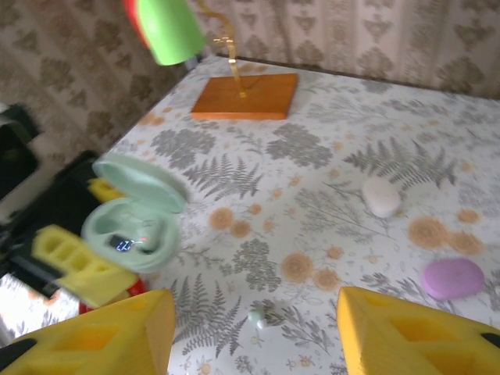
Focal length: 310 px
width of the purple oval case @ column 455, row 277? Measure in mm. It measures about 41 mm.
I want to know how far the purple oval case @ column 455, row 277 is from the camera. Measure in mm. I'd say 327 mm.
